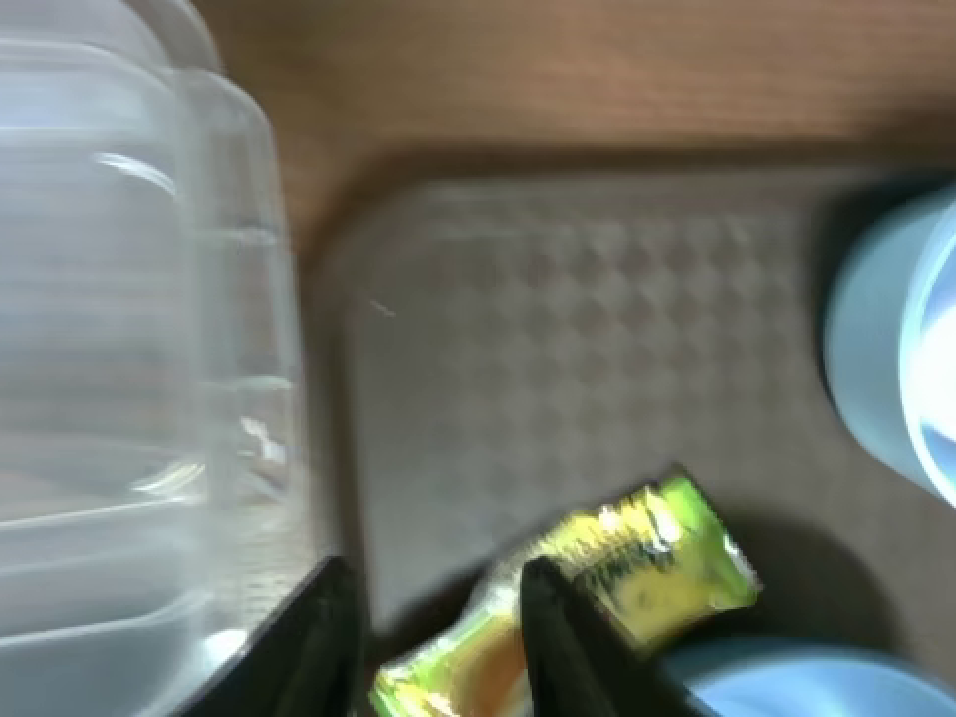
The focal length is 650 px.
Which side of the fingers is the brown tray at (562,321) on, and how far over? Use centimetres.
Right: 4.6 cm
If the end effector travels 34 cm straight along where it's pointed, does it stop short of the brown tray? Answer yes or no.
No
